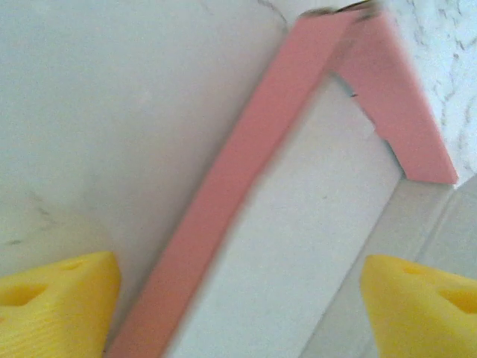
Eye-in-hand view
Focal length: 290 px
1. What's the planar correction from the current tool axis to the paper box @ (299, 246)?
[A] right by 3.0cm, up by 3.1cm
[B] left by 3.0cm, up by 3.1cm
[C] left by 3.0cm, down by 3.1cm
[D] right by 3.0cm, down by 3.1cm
[D]
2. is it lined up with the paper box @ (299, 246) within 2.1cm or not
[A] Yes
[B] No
[B]
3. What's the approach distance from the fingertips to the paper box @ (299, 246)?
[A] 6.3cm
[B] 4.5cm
[B]
